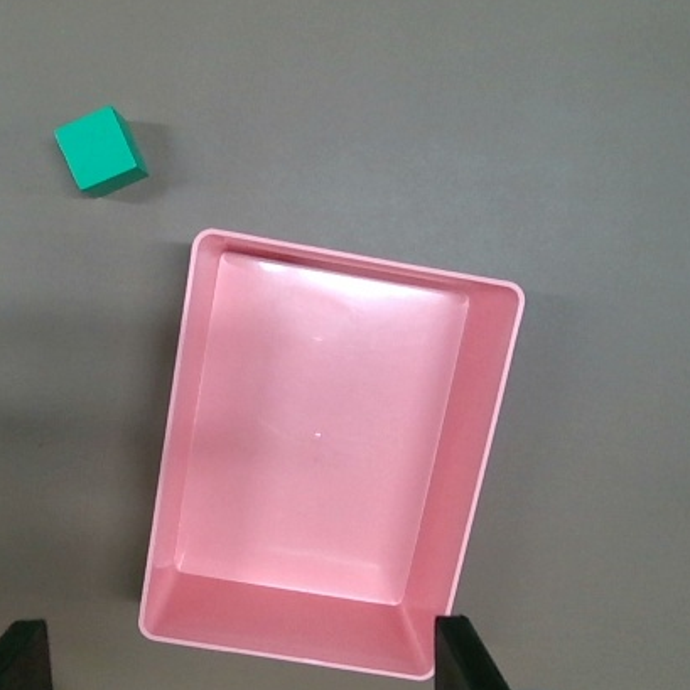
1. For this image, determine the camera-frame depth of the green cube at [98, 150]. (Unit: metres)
0.496 m.
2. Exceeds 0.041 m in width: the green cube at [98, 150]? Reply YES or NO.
YES.
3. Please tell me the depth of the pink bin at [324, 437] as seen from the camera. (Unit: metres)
0.587 m.
